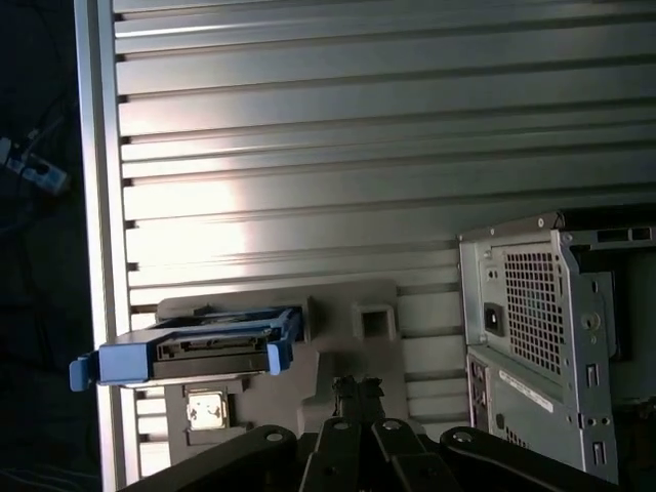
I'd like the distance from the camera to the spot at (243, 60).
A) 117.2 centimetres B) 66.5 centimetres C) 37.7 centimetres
C
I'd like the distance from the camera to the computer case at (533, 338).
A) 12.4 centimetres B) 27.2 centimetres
B
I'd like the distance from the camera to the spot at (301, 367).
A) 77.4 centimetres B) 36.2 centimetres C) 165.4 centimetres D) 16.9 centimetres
B
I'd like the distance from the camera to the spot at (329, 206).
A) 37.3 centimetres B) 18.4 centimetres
A
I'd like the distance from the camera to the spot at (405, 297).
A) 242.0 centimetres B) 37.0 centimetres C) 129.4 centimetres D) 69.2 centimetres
B
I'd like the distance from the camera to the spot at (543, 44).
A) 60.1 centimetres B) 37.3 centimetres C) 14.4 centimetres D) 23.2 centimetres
B
